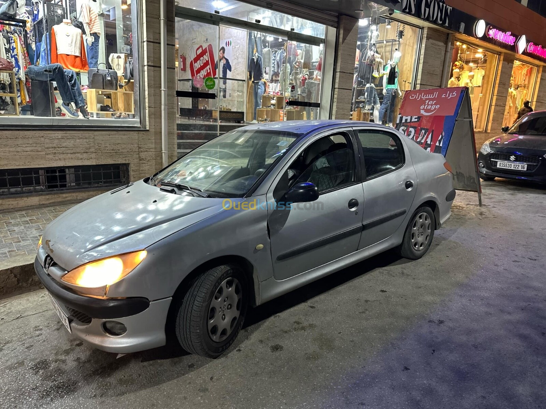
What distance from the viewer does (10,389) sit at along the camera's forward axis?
2.33 metres

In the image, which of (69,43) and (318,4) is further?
(318,4)

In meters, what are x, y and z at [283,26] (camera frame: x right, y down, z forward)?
(0.25, -4.08, 8.91)

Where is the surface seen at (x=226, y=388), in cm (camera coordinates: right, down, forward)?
(-28, 111, 236)

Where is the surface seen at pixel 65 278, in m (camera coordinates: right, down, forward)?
(-1.24, 0.44, 2.32)

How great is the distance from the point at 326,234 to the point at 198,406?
1574mm

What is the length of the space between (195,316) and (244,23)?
7313mm

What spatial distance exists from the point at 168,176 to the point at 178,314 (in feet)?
4.58

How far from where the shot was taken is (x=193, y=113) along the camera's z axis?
7.77 meters

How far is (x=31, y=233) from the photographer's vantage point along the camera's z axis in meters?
4.49

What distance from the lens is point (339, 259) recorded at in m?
3.42

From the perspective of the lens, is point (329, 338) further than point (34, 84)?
No

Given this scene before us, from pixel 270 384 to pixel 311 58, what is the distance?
8.71 meters

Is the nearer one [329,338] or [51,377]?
[51,377]

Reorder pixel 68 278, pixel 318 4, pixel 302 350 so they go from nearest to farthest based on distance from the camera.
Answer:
pixel 68 278 < pixel 302 350 < pixel 318 4

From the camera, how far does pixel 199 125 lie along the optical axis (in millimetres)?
7969

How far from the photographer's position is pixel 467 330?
3.03 metres

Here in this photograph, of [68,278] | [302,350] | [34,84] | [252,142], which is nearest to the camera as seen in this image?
[68,278]

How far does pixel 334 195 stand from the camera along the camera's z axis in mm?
3213

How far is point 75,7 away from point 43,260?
205 inches

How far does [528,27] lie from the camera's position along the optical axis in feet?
49.4

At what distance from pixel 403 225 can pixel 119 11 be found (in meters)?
5.72

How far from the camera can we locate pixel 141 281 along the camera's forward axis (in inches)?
87.5
